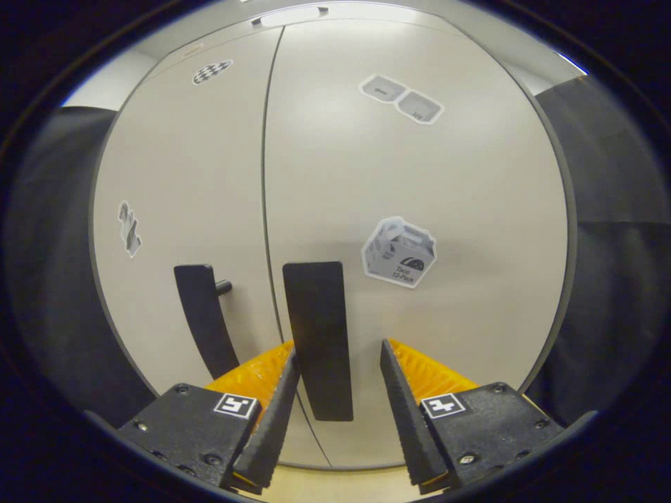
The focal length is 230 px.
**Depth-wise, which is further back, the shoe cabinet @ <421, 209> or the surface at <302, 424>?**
My answer is the surface at <302, 424>.

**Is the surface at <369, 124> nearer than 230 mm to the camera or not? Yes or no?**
yes

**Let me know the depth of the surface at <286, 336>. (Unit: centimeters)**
Around 15.4 cm.

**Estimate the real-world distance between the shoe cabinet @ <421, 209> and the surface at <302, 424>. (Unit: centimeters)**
Looks like 26.1 cm.

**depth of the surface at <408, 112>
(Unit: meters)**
0.128 m.

